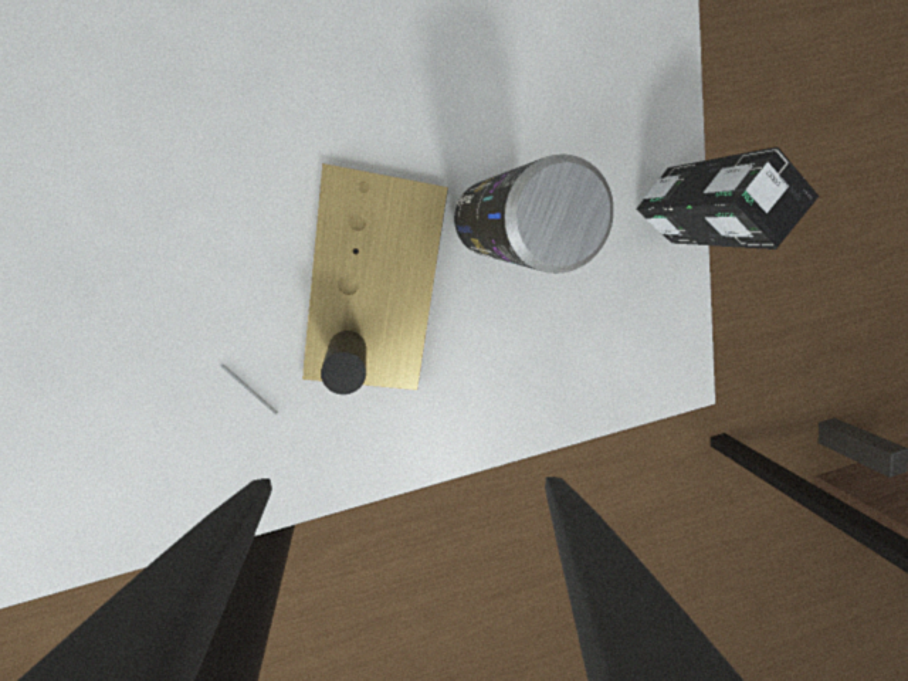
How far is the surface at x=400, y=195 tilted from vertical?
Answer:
90°.
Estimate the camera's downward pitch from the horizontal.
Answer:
72°.
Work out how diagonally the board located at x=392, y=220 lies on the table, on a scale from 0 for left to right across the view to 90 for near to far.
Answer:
81°.
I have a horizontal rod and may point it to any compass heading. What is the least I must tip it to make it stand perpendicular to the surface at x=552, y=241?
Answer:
90°.
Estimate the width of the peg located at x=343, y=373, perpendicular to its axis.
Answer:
1.1 in.
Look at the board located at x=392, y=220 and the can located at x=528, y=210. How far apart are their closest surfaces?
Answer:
0.3 in.
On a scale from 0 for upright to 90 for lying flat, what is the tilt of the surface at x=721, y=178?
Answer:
0°.
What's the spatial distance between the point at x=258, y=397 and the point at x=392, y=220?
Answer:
6.3 in.
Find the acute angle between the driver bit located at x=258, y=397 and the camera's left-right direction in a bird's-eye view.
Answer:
50°.
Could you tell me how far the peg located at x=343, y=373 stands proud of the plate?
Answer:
2.3 in.
